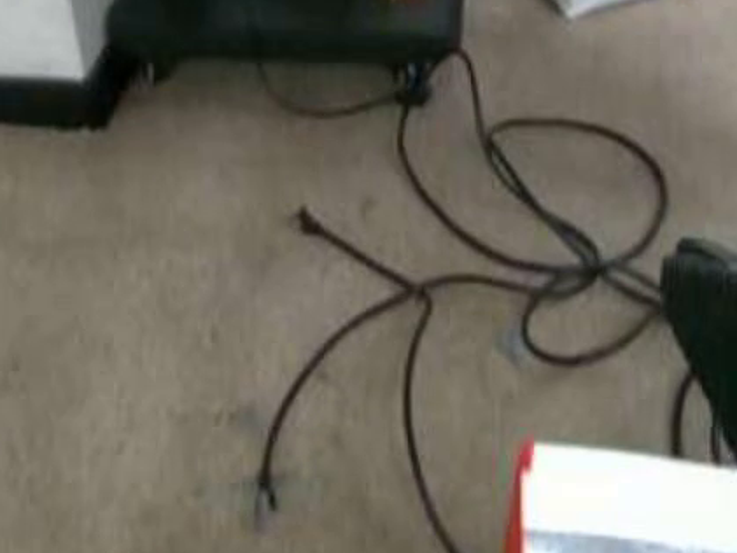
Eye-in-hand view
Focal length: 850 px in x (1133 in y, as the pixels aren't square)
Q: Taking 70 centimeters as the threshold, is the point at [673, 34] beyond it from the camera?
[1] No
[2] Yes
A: [2]
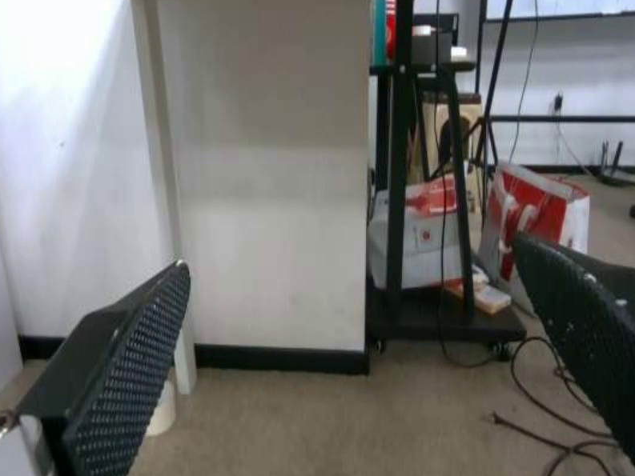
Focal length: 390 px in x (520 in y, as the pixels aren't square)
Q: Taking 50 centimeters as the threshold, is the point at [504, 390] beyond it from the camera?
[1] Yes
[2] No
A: [1]
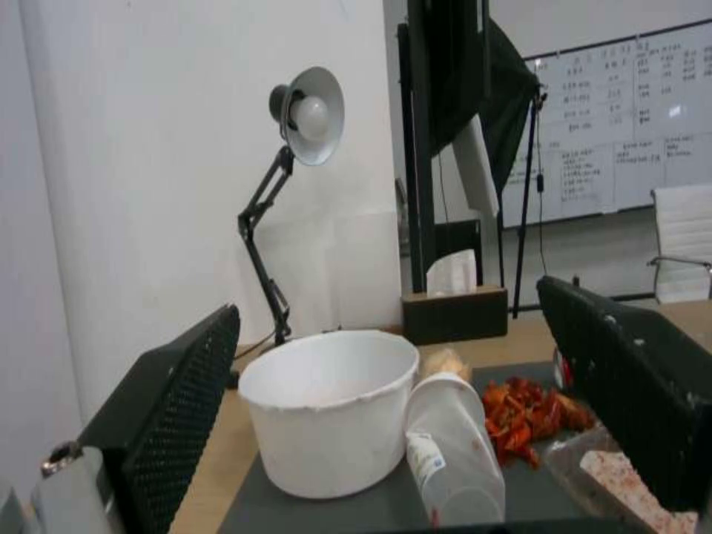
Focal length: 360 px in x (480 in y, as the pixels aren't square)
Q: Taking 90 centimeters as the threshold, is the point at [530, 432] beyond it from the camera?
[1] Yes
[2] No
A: [2]
